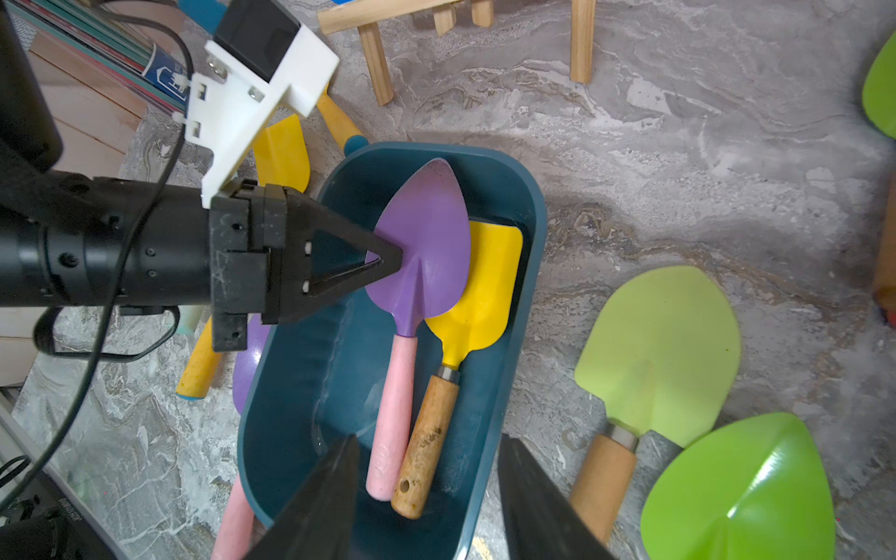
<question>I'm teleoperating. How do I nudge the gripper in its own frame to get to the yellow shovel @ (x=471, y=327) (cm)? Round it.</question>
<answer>right: 3 centimetres, then down: 4 centimetres, then forward: 12 centimetres</answer>
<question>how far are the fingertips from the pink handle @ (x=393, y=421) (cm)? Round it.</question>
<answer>13 centimetres</answer>
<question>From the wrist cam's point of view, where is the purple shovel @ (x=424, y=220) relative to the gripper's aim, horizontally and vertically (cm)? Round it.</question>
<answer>left: 1 centimetre / up: 2 centimetres</answer>
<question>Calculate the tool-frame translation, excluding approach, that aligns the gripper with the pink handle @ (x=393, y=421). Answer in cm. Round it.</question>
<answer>left: 3 centimetres, then down: 9 centimetres</answer>
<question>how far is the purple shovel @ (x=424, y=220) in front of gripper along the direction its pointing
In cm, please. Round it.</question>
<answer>15 centimetres</answer>
